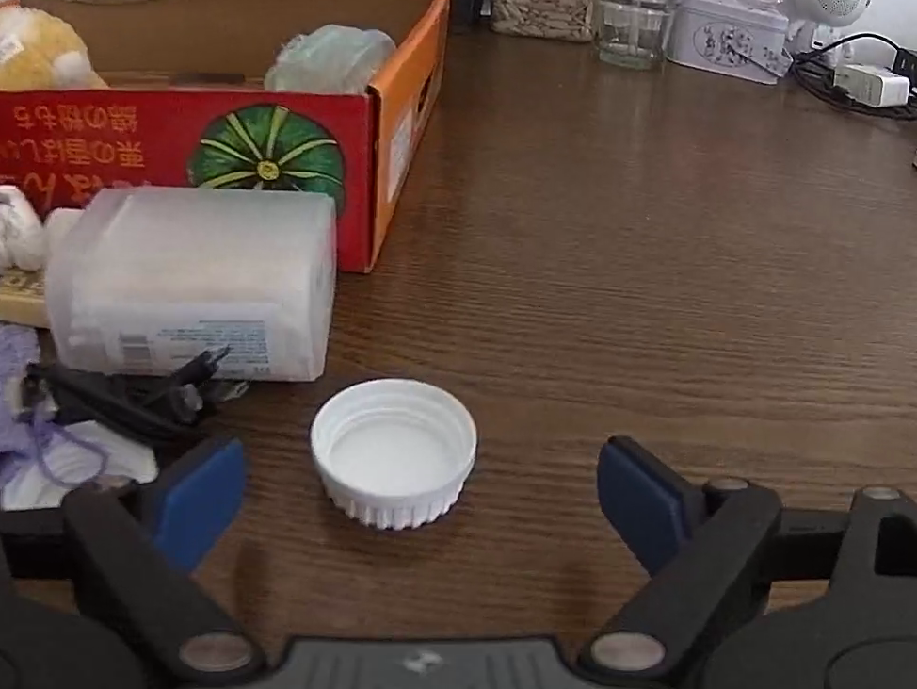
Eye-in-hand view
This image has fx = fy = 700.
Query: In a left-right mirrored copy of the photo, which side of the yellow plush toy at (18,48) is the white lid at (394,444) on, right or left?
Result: left
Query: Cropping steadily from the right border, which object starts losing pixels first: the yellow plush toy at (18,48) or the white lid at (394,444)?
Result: the white lid
